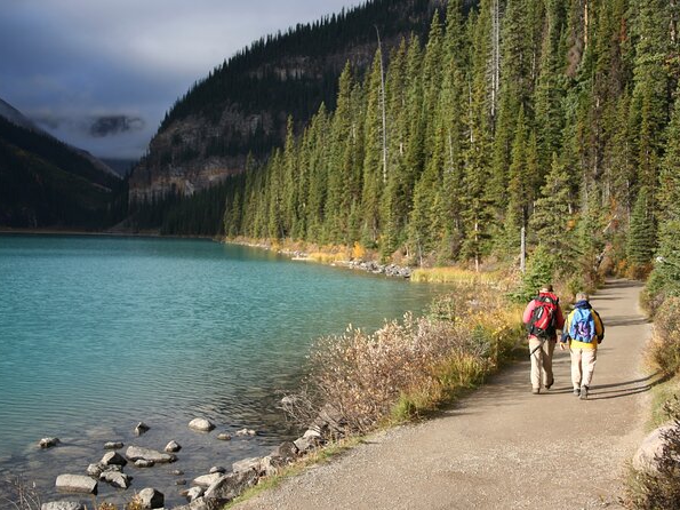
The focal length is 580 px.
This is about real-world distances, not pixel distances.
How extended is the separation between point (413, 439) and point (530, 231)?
38144 millimetres

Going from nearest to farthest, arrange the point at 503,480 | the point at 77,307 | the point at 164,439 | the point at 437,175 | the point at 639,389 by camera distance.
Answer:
1. the point at 503,480
2. the point at 639,389
3. the point at 164,439
4. the point at 77,307
5. the point at 437,175

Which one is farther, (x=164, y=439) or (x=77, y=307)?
(x=77, y=307)

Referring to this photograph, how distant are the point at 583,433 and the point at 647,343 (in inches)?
315

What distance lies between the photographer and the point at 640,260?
1617 inches

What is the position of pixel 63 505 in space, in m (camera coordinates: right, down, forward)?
(-4.59, 4.17, 9.84)

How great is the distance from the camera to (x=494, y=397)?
11539 millimetres

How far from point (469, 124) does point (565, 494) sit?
195 ft

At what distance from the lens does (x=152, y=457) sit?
12262 mm

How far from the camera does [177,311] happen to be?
33.3 m

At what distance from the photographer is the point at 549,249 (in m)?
31.5

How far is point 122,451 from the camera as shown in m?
12.8

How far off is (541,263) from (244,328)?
14.0 meters

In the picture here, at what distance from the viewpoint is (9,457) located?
12478 mm

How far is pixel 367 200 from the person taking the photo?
262ft

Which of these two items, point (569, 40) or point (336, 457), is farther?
point (569, 40)

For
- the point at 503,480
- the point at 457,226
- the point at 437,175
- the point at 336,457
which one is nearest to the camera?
the point at 503,480

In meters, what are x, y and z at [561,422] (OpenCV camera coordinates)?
(3.74, 2.82, 9.74)

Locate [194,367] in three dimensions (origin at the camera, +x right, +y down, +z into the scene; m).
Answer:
(-4.94, 3.84, 20.05)

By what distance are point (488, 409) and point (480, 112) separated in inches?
2424

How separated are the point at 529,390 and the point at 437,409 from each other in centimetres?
249

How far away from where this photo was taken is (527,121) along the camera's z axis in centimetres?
6360

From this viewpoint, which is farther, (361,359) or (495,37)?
(495,37)
